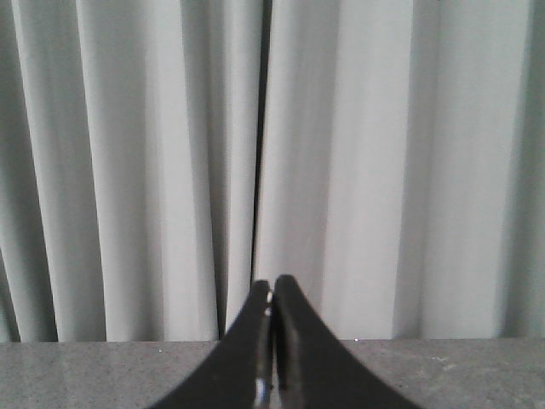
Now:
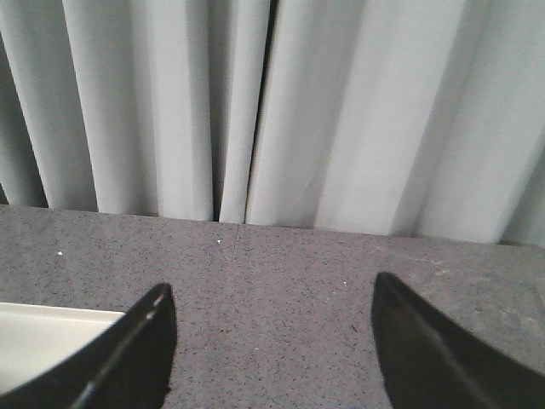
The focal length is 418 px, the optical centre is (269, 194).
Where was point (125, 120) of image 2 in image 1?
[137, 246]
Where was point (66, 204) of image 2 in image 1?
[76, 337]
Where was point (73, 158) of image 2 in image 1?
[87, 289]
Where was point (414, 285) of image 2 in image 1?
[423, 381]
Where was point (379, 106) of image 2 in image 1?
[358, 213]
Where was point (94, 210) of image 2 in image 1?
[103, 340]
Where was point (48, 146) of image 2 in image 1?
[65, 277]
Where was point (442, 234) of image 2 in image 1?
[445, 335]
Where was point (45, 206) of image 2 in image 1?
[55, 340]
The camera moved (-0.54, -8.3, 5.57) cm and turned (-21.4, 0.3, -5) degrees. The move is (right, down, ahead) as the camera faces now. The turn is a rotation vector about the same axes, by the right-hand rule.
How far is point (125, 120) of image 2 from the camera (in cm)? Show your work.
Match in image 1: (137, 246)
Lens distortion: small
Corrected for the turn = (137, 246) rotated by (21.4, -0.3, 5) degrees = (134, 75)
Parallax in y = 75 − 120 = -45 px
Pixels from centre = 75 − 194 = -119 px
Depth = (focal length × move down − pixels from centre × move ahead) ÷ parallax = (418 × (-8.3) − (-119) × 5.57) ÷ (-45) = (-3469.4 − (-662.83)) ÷ (-45) = -2806.57 ÷ (-45) = 62.4 cm
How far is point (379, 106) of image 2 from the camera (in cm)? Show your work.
Match in image 1: (358, 213)
Lens distortion: small
Corrected for the turn = (358, 213) rotated by (21.4, -0.3, 5) degrees = (365, 60)
Parallax in y = 60 − 106 = -46 px
Pixels from centre = 60 − 194 = -134 px
Depth = (focal length × move down − pixels from centre × move ahead) ÷ parallax = (418 × (-8.3) − (-134) × 5.57) ÷ (-46) = (-3469.4 − (-746.38)) ÷ (-46) = -2723.02 ÷ (-46) = 59.2 cm
